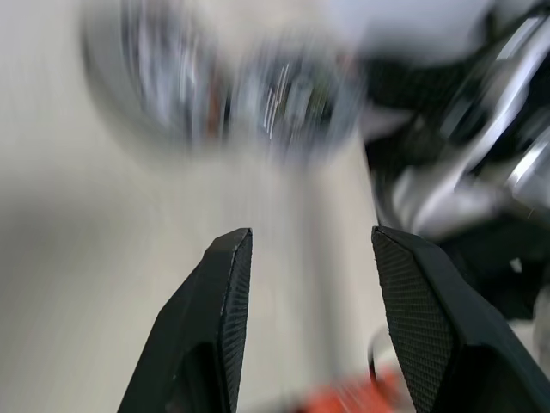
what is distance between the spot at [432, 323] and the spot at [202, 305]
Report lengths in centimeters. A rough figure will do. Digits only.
4

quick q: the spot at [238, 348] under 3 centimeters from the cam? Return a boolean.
False

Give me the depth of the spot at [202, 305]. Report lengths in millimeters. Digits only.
65

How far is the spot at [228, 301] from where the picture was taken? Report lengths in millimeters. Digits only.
67

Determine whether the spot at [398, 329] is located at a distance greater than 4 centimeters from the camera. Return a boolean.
True

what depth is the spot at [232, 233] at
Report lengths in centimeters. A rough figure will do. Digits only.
10

